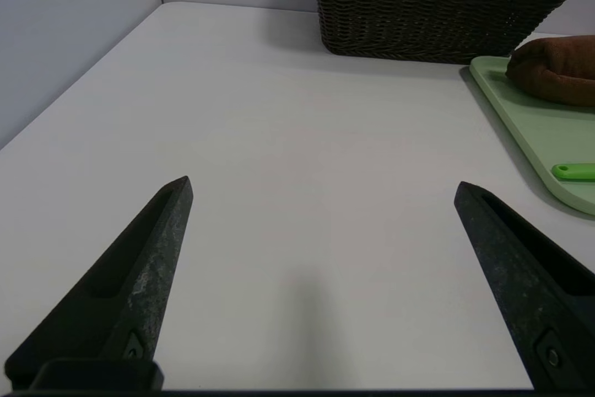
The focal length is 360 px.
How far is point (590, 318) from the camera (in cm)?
6.9
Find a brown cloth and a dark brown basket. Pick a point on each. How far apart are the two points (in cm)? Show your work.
Brown cloth: at (580, 70), depth ≈ 33.7 cm
Dark brown basket: at (431, 31), depth ≈ 40.4 cm
Gap across the image ≈ 13.7 cm
Depth gap = 40.4 − 33.7 = 6.7 cm
Total distance = √(gap across the image² + depth gap²) = √(13.7² + 6.7²) = 15.3 cm
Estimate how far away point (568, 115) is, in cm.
35.7
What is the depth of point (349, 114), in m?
0.338
